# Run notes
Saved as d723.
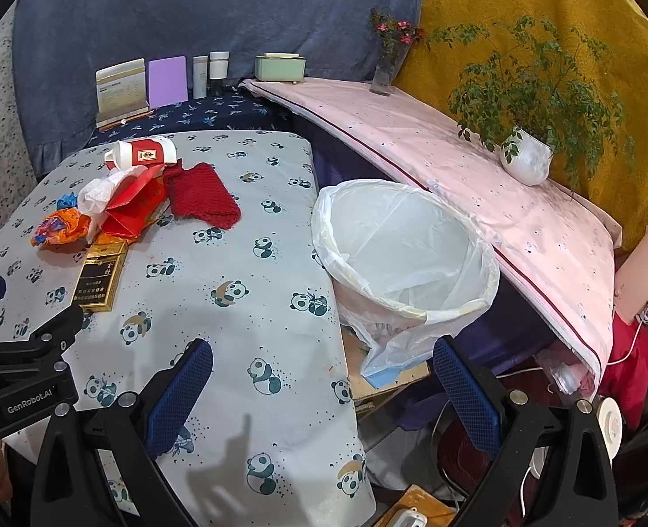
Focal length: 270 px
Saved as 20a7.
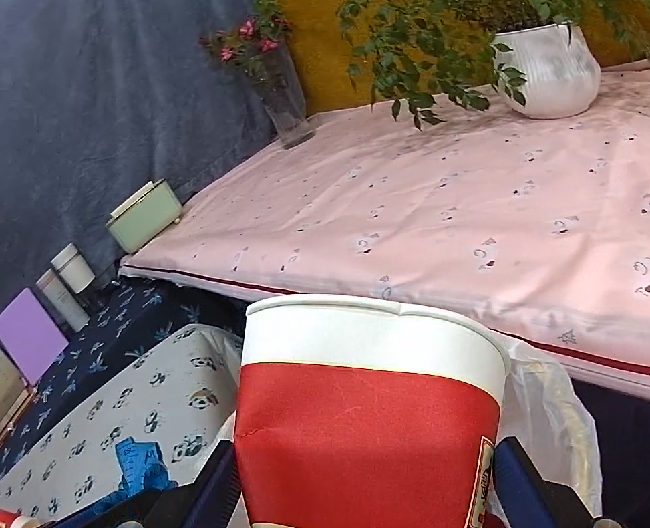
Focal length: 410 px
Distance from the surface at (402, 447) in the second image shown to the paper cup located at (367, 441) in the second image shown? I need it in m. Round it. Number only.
0.01

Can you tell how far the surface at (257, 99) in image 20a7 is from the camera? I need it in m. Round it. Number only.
1.22

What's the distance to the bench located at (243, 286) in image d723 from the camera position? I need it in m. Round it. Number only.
0.26

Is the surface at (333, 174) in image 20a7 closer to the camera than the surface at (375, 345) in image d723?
no

